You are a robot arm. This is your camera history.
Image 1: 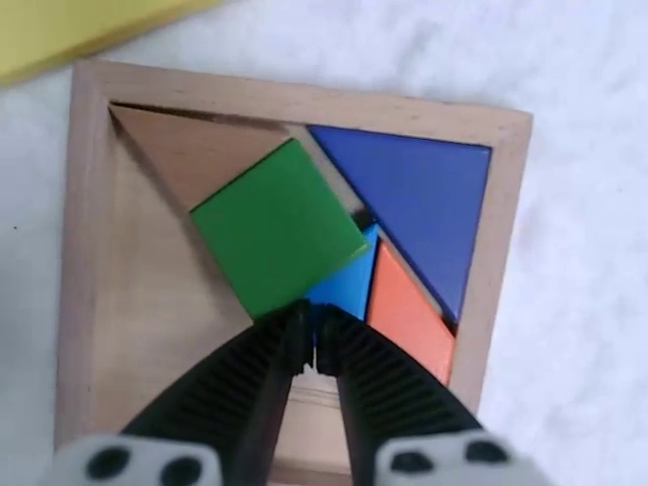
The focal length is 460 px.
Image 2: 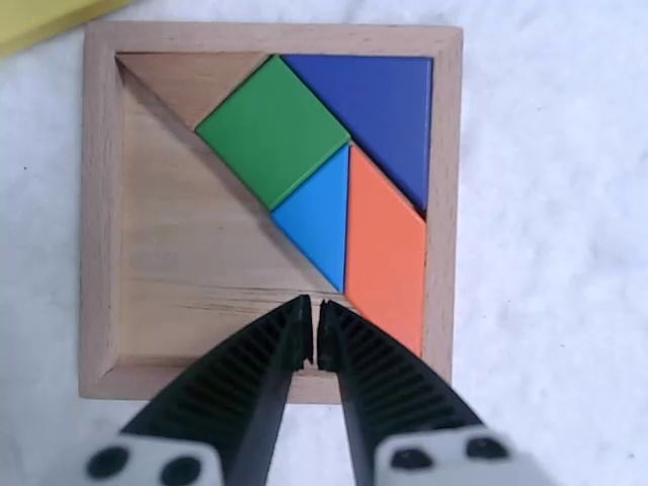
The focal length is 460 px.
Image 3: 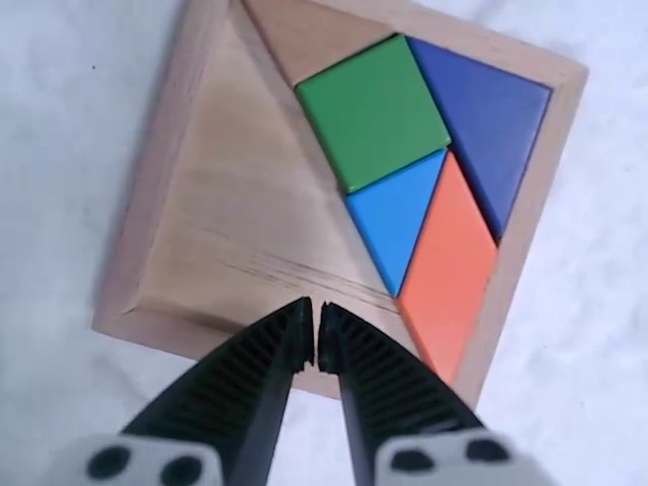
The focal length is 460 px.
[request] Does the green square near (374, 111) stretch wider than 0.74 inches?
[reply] Yes
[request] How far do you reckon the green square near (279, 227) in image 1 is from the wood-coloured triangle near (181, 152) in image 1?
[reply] Approx. 1.2 inches
